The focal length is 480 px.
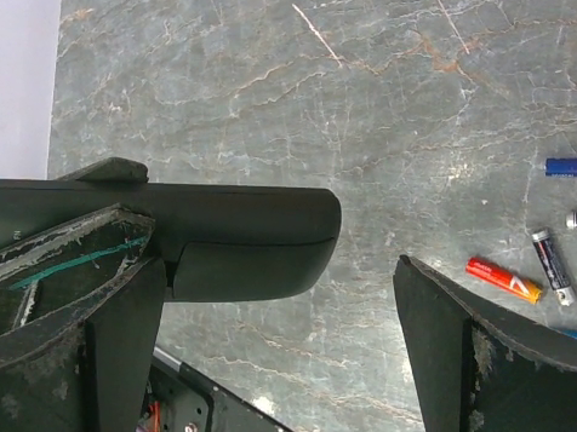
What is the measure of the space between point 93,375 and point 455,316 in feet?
0.249

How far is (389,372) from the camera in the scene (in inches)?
13.13

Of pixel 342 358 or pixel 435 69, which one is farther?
pixel 342 358

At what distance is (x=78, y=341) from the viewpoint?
3.48 inches

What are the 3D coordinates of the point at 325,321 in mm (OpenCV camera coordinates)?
(28, 80, 362)

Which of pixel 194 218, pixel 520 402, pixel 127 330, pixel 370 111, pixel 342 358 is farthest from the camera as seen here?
pixel 342 358

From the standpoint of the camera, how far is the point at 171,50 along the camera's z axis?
44.6cm

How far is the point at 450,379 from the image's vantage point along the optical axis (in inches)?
4.13

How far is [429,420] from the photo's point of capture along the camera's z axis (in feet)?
0.390

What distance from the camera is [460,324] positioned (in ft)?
0.322

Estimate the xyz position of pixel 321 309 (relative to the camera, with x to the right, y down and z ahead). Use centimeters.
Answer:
(2.5, 7.1, 36.4)

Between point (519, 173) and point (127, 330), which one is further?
point (519, 173)

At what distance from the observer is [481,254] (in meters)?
0.293

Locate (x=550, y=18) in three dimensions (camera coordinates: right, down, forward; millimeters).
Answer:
(147, -111, 264)

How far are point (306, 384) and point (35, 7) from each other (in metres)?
0.548

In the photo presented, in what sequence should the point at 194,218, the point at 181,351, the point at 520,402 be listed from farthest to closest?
the point at 181,351
the point at 194,218
the point at 520,402

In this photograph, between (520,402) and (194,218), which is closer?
(520,402)

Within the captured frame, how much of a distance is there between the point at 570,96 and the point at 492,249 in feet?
0.318

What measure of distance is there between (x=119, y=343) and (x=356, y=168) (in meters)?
0.254

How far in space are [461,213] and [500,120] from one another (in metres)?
0.061

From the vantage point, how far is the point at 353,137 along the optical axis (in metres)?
0.339

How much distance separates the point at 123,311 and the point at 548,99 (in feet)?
0.846

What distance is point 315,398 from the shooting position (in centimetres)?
37.2
